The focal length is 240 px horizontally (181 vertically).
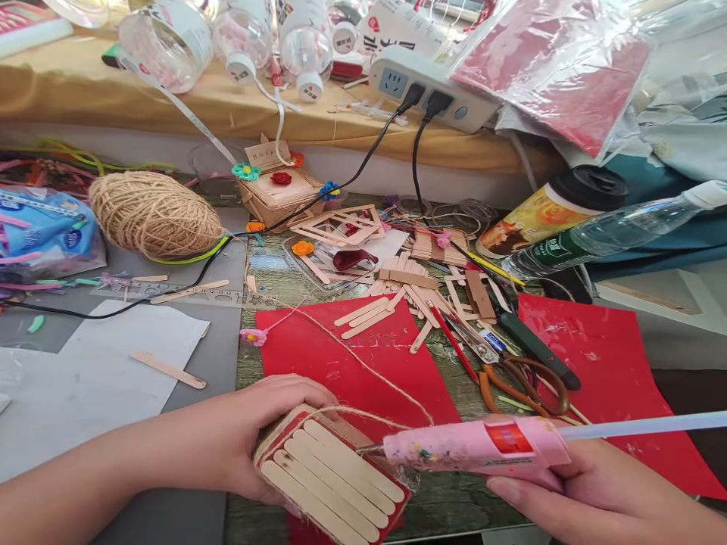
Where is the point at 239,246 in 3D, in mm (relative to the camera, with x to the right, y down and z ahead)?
(-181, -50, 328)

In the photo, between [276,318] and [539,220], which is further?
[539,220]

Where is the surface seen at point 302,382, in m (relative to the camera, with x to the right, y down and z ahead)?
(-0.057, 0.135, 0.211)

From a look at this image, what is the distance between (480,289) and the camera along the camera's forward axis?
0.40 meters

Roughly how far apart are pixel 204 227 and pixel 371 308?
250 millimetres

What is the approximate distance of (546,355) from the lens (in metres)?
0.36

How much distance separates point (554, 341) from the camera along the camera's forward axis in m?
0.40

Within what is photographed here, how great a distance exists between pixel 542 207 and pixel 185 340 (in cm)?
49.8

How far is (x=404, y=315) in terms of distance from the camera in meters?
0.35

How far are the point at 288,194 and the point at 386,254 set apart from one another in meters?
0.19

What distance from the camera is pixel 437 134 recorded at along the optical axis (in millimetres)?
337

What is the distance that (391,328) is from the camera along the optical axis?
0.33 metres

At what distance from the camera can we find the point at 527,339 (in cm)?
37.1

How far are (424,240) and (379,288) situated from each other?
147 millimetres

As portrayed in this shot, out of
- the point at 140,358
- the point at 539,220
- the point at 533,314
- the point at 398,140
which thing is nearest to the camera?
the point at 140,358

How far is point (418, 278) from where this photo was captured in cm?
37.7

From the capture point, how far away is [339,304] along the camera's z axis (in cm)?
32.6

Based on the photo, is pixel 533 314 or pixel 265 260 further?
pixel 533 314

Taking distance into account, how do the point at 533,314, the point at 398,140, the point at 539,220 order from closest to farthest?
the point at 398,140
the point at 539,220
the point at 533,314

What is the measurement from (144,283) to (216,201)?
19.8 cm

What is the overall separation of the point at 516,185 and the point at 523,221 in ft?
0.59

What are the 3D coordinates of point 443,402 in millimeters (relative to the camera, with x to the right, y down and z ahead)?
(95, 210, 300)

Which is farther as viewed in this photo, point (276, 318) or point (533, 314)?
point (533, 314)
